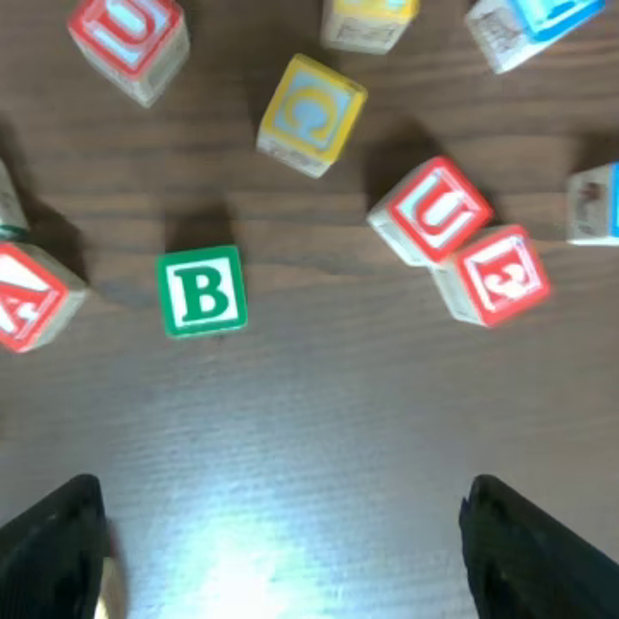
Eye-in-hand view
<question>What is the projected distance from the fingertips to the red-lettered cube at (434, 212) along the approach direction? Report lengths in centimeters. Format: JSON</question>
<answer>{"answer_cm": 13.1}</answer>
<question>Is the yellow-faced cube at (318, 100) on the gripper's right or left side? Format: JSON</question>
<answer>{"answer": "right"}</answer>
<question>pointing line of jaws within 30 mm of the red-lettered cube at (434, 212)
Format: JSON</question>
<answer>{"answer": false}</answer>
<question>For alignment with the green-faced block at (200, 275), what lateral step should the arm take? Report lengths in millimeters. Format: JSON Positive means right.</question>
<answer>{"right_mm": -28}</answer>
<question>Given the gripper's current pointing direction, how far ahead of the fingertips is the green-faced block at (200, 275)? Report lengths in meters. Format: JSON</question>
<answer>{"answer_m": 0.115}</answer>
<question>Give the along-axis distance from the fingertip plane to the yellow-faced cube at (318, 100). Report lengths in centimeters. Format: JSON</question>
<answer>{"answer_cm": 14.3}</answer>
